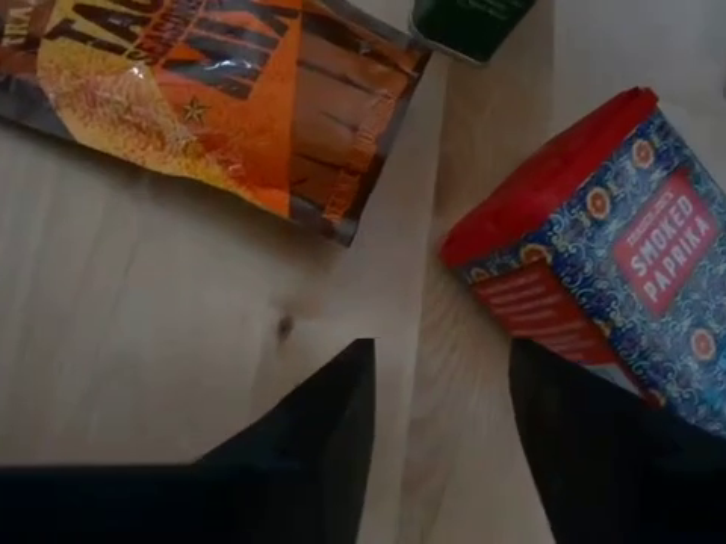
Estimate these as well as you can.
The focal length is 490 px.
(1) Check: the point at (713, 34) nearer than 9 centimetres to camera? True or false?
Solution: False.
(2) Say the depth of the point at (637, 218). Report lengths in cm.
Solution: It's 11.5 centimetres away.
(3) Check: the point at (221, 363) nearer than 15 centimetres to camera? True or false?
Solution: True.
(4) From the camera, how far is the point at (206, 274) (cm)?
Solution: About 12.6 centimetres.
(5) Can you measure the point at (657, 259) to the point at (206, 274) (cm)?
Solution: Around 11.2 centimetres, point to point.
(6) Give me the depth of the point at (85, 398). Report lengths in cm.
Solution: 11.3 centimetres, roughly.
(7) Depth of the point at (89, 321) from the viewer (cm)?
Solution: 11.6 centimetres or so.
